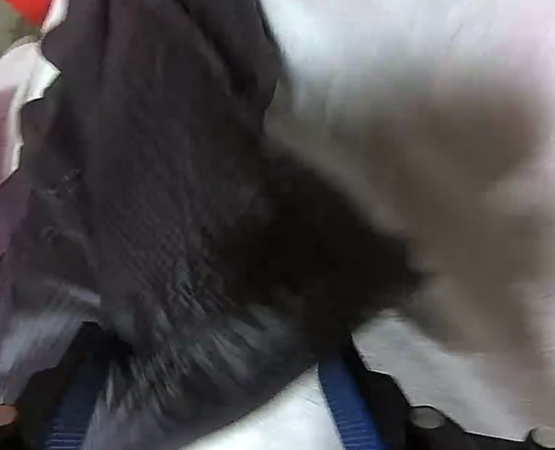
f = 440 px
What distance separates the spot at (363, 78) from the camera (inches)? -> It's roughly 6.1 inches from the lens.
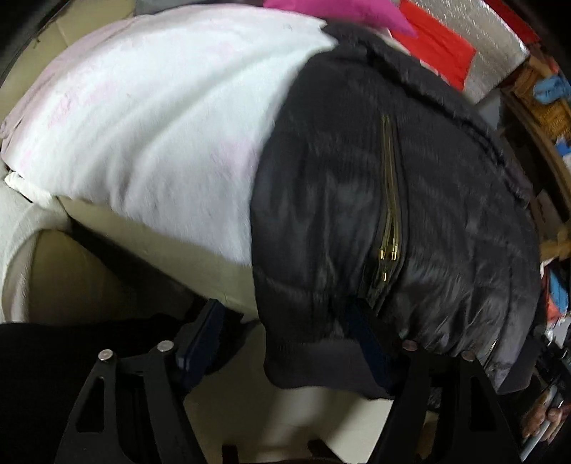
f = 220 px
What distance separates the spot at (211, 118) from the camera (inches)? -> It's roughly 5.0 inches from the lens.
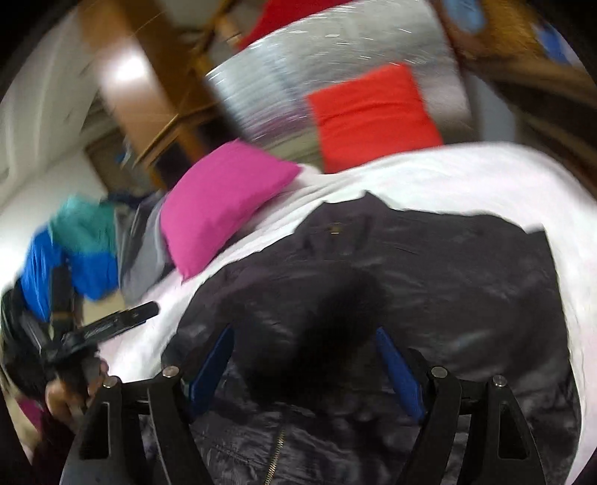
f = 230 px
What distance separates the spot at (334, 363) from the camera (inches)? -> It's roughly 7.0 inches from the lens.
